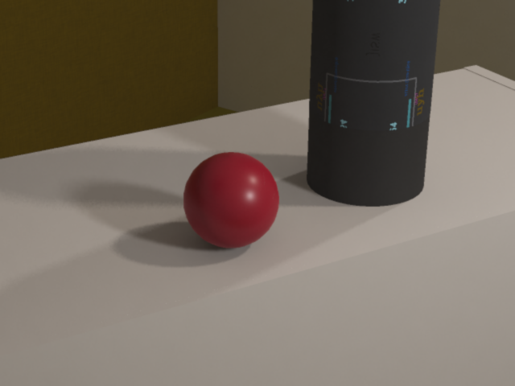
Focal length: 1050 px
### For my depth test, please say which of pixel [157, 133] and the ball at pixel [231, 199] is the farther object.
Pixel [157, 133]

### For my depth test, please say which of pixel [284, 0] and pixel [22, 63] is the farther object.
Pixel [284, 0]

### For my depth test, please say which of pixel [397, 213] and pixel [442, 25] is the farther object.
Pixel [442, 25]

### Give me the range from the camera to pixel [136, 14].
About 3.8 m

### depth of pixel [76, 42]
About 3.6 m

